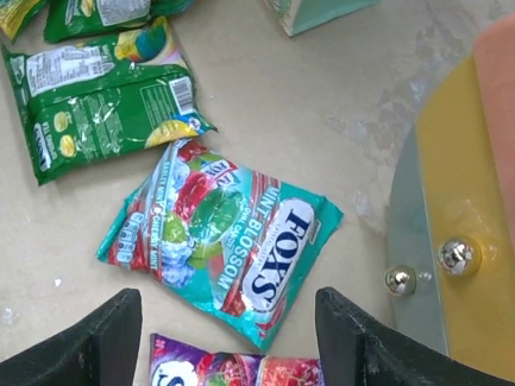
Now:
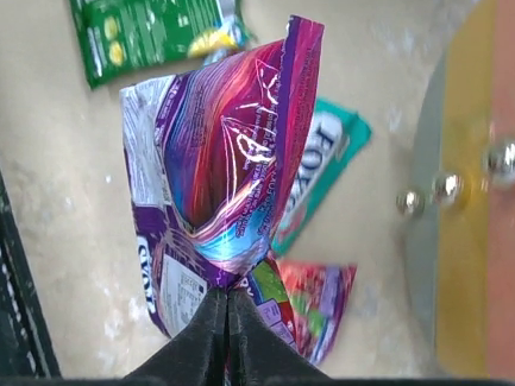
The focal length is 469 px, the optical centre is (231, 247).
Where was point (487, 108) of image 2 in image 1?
[487, 168]
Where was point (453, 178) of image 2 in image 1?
[460, 245]
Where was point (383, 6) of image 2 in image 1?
[333, 99]
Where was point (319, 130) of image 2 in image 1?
[291, 216]
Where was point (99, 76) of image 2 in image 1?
[47, 169]
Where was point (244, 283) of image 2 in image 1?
moved
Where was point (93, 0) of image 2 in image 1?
[40, 94]
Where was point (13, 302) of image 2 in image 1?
out of view
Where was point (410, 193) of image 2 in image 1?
[398, 270]
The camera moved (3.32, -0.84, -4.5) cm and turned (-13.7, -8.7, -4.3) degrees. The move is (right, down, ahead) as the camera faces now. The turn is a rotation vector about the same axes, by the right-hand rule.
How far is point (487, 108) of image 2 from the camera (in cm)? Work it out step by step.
Same point in image 1: (487, 168)
Lens distortion: small
Without the rotation = (487, 168) rotated by (13.7, 8.7, 4.3) degrees = (624, 56)
Disparity in x = 624 - 487 = 137 px
Pixels from centre = 624 - 231 = 393 px
Depth = (focal length * move right - pixels from centre * move ahead) / disparity = (469 * 3.32 - 393 * (-4.5)) / 137 = (1557.08 - (-1768.5)) / 137 = 3325.58 / 137 = 24.3 cm
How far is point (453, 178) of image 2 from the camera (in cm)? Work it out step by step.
Same point in image 1: (460, 245)
Lens distortion: small
Without the rotation = (460, 245) rotated by (13.7, 8.7, 4.3) degrees = (568, 147)
Disparity in x = 568 - 453 = 115 px
Pixels from centre = 568 - 231 = 337 px
Depth = (focal length * move right - pixels from centre * move ahead) / disparity = (469 * 3.32 - 337 * (-4.5)) / 115 = (1557.08 - (-1516.5)) / 115 = 3073.58 / 115 = 26.7 cm
